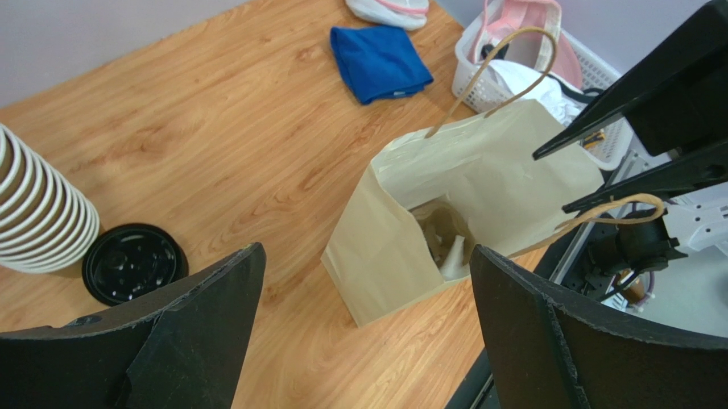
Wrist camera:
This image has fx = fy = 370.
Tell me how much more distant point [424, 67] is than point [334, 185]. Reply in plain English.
That's about 121 mm.

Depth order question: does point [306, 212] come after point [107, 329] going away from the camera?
Yes

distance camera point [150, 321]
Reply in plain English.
73 mm or so.

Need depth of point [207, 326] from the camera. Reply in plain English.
97 mm or so.

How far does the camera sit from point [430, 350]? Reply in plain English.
About 522 mm from the camera.

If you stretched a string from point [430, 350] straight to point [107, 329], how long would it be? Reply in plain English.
The distance is about 509 mm.

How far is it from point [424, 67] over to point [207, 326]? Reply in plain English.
About 691 mm apart.

